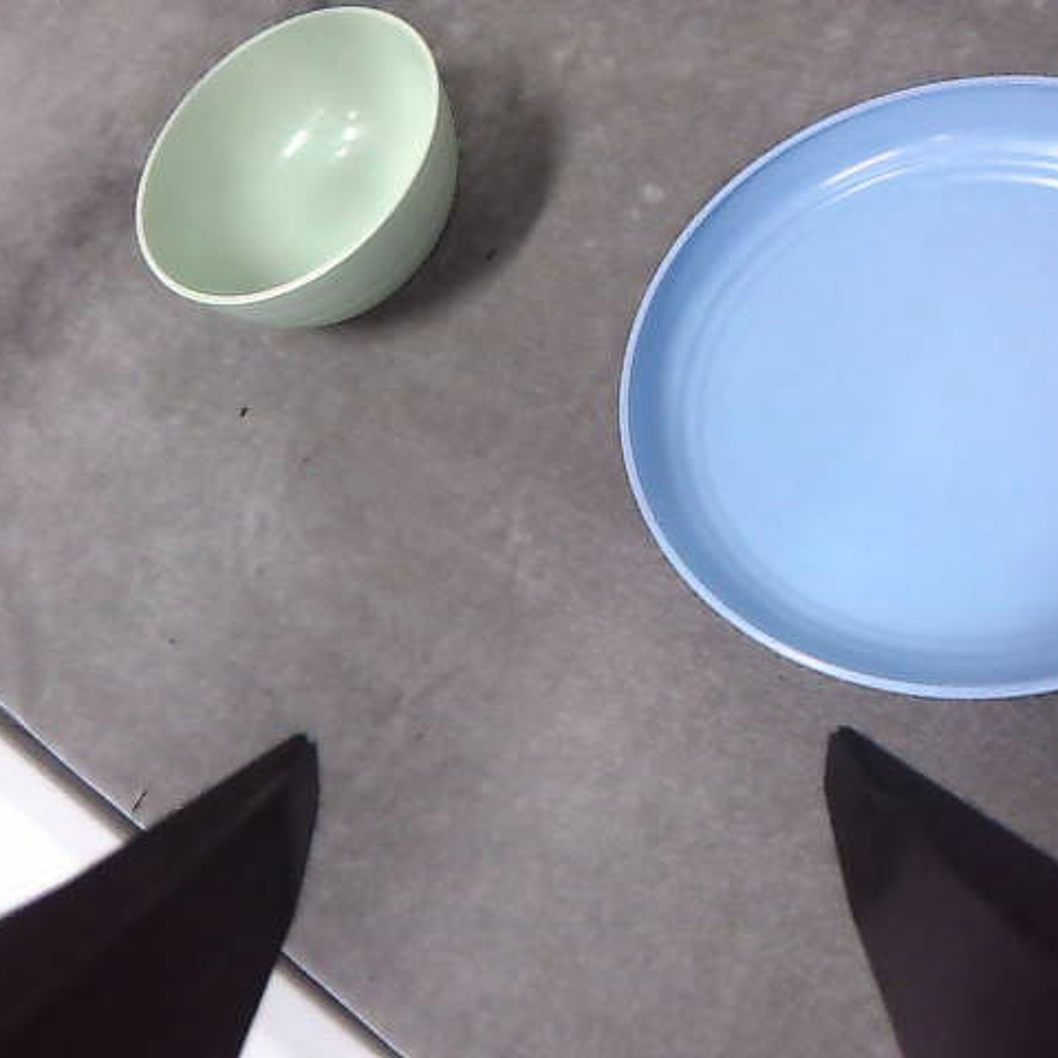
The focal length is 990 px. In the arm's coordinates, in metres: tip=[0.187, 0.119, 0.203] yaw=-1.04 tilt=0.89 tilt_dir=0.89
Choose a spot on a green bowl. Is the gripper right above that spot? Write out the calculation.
Green bowl: pixel (300, 166)
Spot straight below the gripper: (825, 899)
Gap right in the image: about -0.195 m
Gap up in the image: about 0.309 m
Image right, in the arm's axes = (cos(yaw), sin(yaw)) = (cos(-1.04), sin(-1.04)) = (0.506, -0.862)
Image up, in the arm's axes = (-sin(yaw), cos(yaw)) = (0.862, 0.506)
Move = gap right * image right + gap up * image up = -0.195 * (0.506, -0.862) + 0.309 * (0.862, 0.506) = (0.168, 0.324) m
New position = tip + move = (0.187, 0.119) + (0.168, 0.324) = (0.355, 0.443) m
Distance to move = sqrt(0.168^2 + 0.324^2) = 0.365 m
Lined up (within 0.02 m)? 0.365 >= 0.02, so no
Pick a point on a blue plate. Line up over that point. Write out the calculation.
Blue plate: pixel (951, 386)
Spot straight below the gripper: (825, 899)
Gap right in the image: about 0.054 m
Gap up in the image: about 0.150 m
Image right, in the arm's axes = (cos(yaw), sin(yaw)) = (cos(-1.04), sin(-1.04)) = (0.506, -0.862)
Image up, in the arm's axes = (-sin(yaw), cos(yaw)) = (0.862, 0.506)
Move = gap right * image right + gap up * image up = 0.054 * (0.506, -0.862) + 0.150 * (0.862, 0.506) = (0.157, 0.029) m
New position = tip + move = (0.187, 0.119) + (0.157, 0.029) = (0.344, 0.148) m
Distance to move = sqrt(0.157^2 + 0.029^2) = 0.160 m
Lined up already (within 0.02 m)? 0.160 >= 0.02, so no
